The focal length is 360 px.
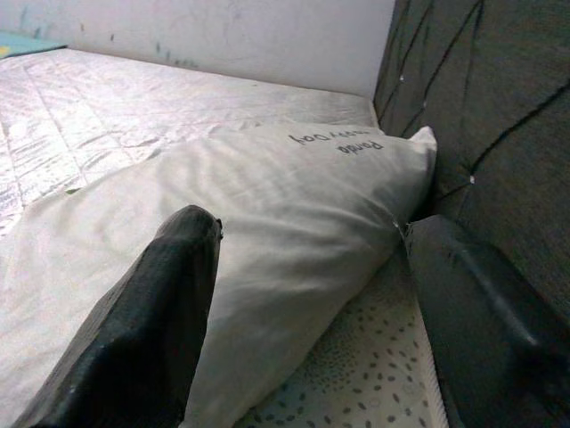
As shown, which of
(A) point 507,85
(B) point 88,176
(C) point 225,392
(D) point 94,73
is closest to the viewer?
(C) point 225,392

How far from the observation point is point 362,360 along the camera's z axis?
406 millimetres

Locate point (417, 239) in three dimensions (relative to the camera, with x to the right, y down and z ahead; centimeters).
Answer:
(3.5, 0.8, 9.6)

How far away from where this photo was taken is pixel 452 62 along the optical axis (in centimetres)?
54.4

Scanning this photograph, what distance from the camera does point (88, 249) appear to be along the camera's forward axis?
0.29 metres

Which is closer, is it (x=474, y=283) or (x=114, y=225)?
(x=474, y=283)

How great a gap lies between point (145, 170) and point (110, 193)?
1.83 inches

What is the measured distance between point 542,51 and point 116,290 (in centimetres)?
39.2

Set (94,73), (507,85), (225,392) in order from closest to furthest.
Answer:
(225,392) → (507,85) → (94,73)

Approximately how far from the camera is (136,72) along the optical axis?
1291 mm

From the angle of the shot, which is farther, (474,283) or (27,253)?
(27,253)

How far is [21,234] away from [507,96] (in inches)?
18.72

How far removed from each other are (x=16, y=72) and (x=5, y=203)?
78.5cm

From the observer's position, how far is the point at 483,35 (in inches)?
17.82

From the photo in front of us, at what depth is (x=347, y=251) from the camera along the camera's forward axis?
370 mm

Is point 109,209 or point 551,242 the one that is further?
point 109,209

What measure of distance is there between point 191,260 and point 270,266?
230mm

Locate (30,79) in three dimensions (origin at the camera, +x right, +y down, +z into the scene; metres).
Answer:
(-0.769, -0.387, 1.085)

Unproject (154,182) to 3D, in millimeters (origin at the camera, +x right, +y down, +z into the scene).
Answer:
(-132, -27, 360)

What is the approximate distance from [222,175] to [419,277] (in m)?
0.30

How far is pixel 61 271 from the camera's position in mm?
273

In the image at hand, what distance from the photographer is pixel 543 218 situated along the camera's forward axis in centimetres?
27.8

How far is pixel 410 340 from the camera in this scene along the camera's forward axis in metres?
0.44
